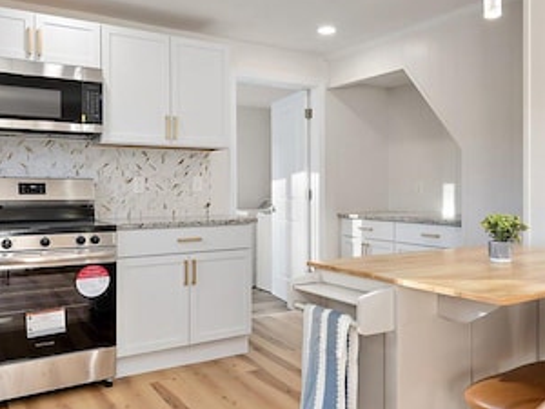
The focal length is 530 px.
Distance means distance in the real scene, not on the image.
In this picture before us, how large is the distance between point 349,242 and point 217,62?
2000 mm

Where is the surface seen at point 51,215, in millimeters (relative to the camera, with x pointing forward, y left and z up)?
(3405, 1405, -64)

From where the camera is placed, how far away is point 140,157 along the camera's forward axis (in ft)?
12.6

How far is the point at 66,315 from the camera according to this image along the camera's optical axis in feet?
9.95

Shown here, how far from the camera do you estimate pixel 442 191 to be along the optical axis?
14.9 feet

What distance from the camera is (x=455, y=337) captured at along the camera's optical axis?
1.71m

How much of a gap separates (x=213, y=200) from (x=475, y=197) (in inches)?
77.3

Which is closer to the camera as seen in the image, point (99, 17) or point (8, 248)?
point (8, 248)

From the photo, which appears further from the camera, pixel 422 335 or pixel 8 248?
pixel 8 248

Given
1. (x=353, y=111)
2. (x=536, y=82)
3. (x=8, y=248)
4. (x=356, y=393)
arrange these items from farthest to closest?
(x=353, y=111) > (x=8, y=248) > (x=536, y=82) > (x=356, y=393)

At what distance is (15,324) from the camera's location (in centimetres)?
290

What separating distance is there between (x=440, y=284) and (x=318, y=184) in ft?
11.0

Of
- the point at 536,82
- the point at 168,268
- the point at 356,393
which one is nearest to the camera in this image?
the point at 356,393

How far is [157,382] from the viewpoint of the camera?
321 cm

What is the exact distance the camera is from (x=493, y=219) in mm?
1911

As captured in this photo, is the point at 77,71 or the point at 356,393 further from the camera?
the point at 77,71

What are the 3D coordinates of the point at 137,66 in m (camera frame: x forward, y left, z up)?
(3.48, 0.89, 0.92)

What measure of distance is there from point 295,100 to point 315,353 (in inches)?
146

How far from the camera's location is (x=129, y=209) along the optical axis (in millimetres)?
3812

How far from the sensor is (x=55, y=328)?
300 centimetres

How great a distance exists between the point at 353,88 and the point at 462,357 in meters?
3.51

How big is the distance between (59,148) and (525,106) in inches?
111

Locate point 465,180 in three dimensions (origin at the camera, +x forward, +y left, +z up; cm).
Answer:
(365, -136, 17)
